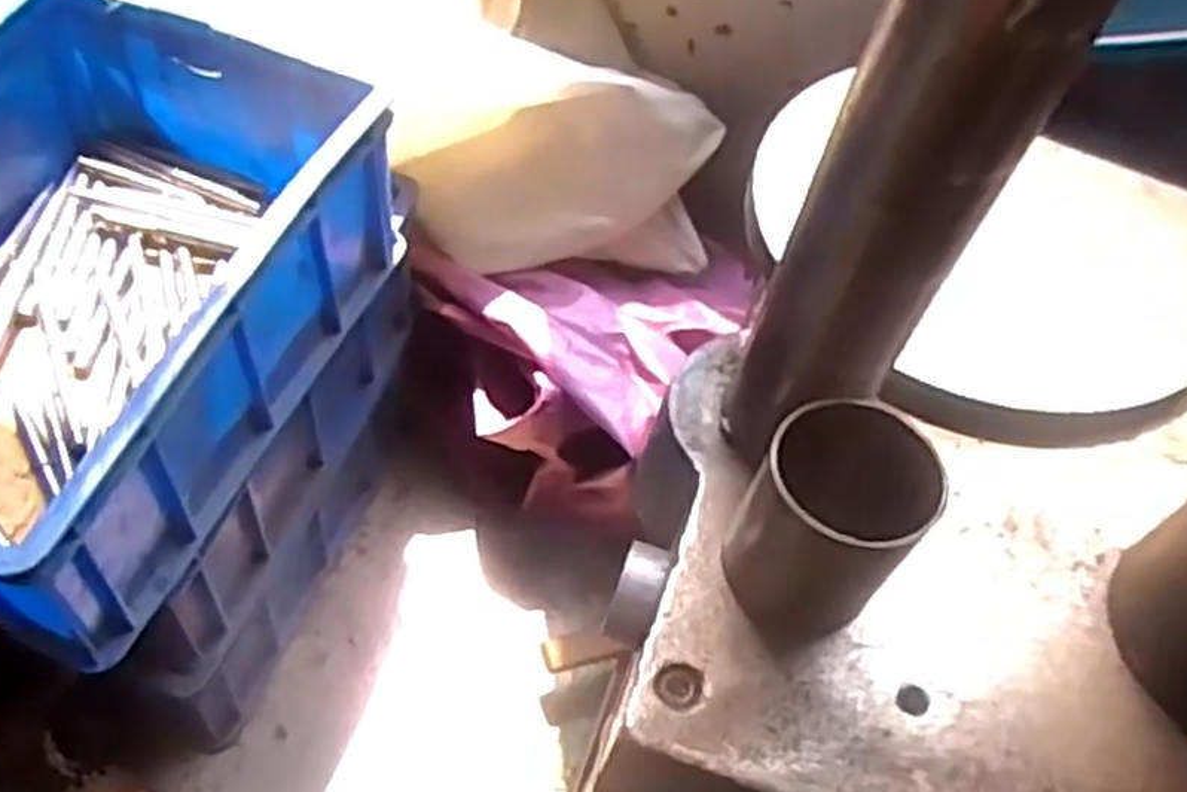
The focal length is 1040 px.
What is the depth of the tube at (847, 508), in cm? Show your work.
Edge pixels: (907, 419), (743, 613)
Actual size ≈ 10.9 cm
Size in the image = √((907 − 743)² + (613 − 419)²) = 254 px
Distance from the camera = focal length × actual size ÷ size in the image = 1040 × 10.9 ÷ 254 = 44.6 cm
